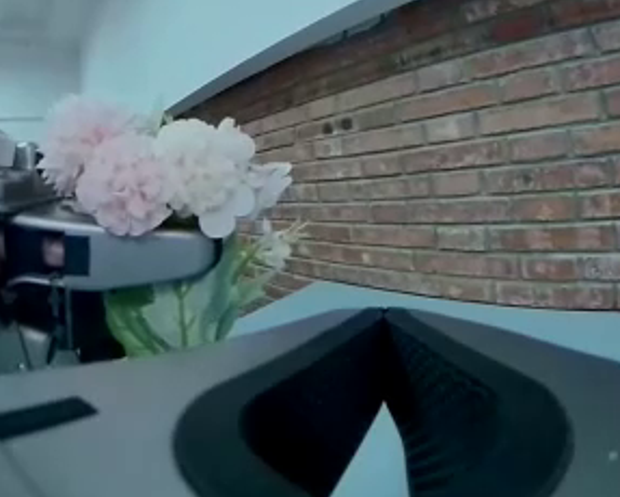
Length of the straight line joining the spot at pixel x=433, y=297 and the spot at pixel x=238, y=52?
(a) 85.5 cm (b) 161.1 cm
a
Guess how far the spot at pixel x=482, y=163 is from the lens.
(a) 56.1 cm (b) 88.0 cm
a
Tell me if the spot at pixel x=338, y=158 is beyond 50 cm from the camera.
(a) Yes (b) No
a
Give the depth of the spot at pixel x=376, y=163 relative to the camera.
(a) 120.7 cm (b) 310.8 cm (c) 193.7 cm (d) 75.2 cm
d
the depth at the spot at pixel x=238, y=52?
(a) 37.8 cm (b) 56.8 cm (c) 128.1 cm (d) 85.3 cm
d
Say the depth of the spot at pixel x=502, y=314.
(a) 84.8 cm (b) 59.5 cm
b
